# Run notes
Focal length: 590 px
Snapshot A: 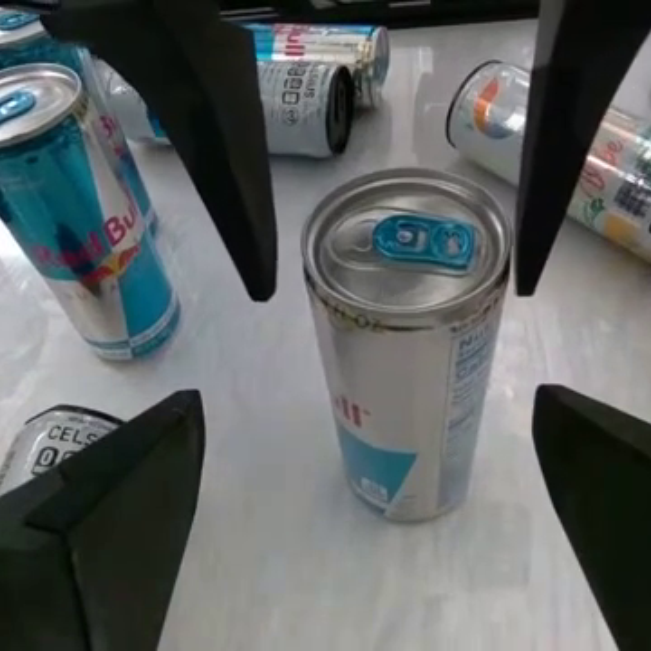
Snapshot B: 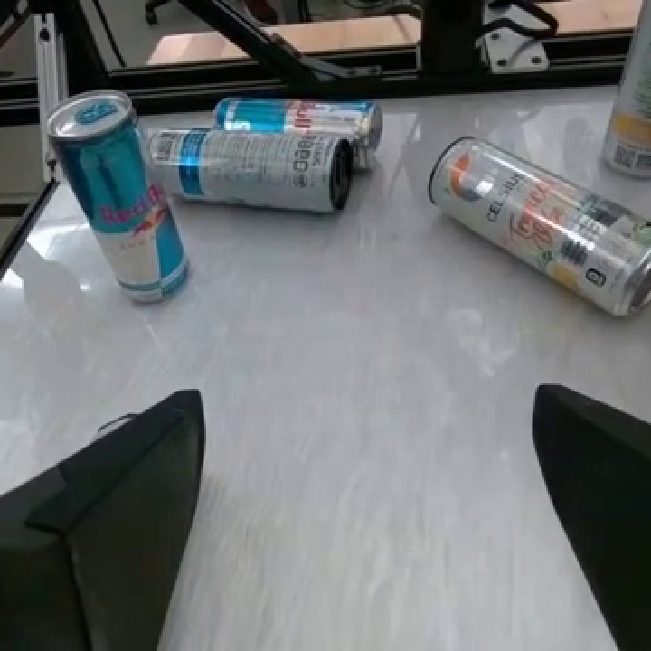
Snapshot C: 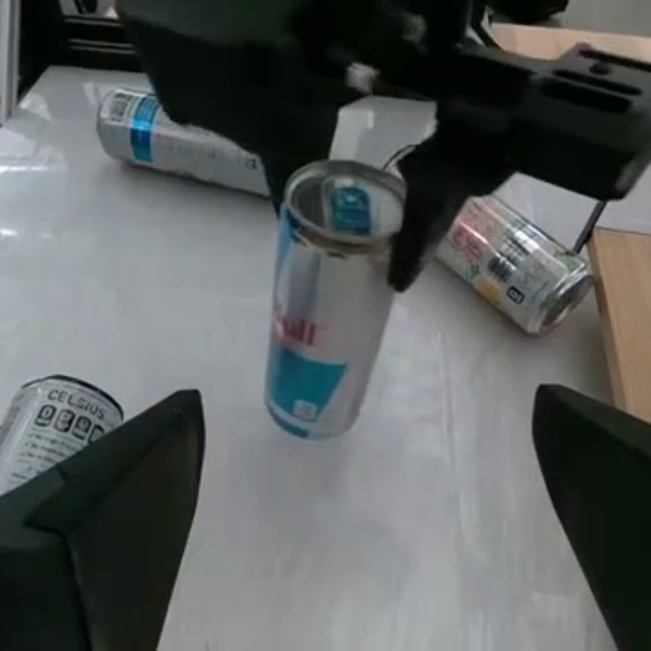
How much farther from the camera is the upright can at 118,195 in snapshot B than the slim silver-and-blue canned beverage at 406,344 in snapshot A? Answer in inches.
8.3 inches
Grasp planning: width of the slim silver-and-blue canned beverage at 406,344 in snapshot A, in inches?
1.8 inches
